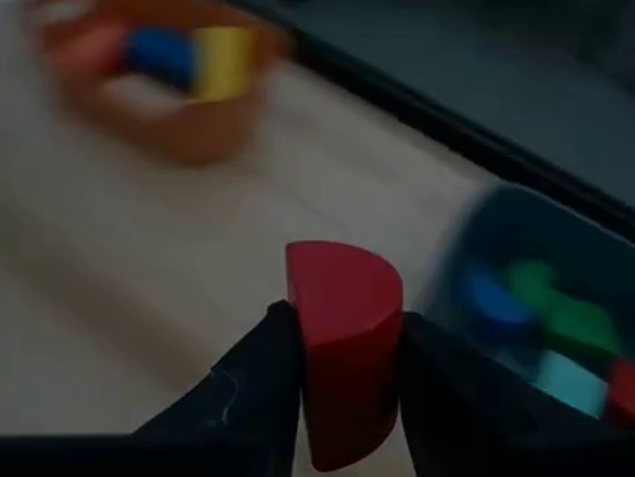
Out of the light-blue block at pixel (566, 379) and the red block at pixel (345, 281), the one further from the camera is the light-blue block.
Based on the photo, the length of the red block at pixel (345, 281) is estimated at 4 cm.
